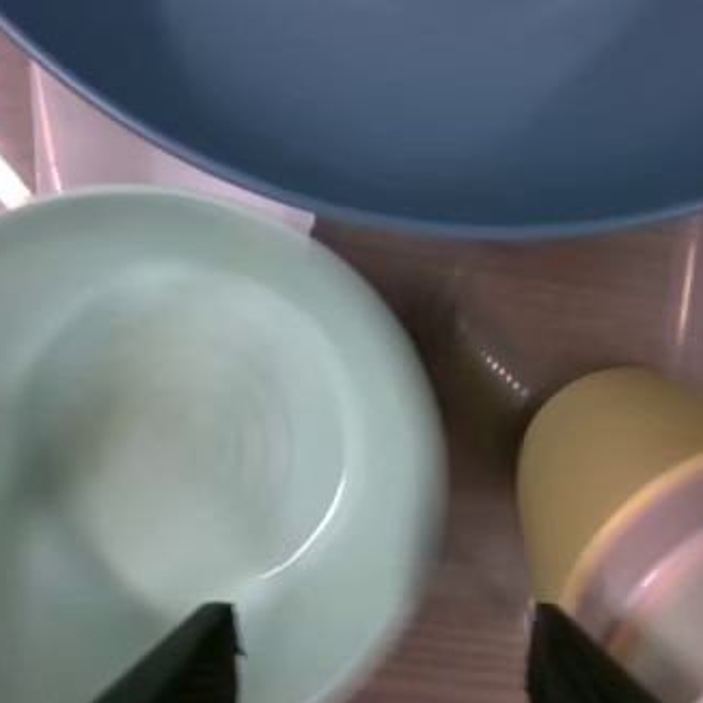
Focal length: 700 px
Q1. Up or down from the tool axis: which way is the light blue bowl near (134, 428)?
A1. down

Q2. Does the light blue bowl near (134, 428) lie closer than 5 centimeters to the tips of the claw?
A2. no

